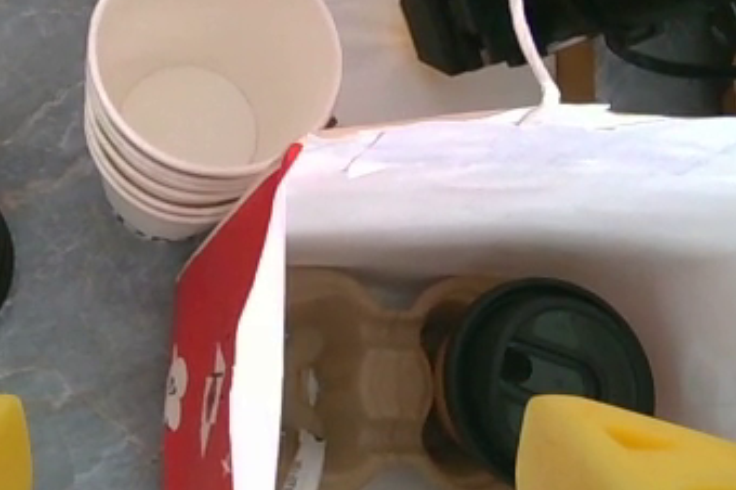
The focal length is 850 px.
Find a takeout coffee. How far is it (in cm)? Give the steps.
Location: (548, 374)
Edges: (437, 415), (627, 324)
Apparent span = sqrt((627 - 437)**2 + (415 - 324)**2) = 211 px
Real span ~ 8.8 cm
Depth = focal length * real span / apparent span = 850 * 8.8 / 211 = 35.5 cm
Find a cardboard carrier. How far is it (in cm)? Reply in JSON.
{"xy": [364, 371], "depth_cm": 40.2}
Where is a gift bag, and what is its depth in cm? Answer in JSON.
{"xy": [706, 226], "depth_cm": 31.2}
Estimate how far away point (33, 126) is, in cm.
45.1
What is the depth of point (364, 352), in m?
0.406
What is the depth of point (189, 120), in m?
0.368
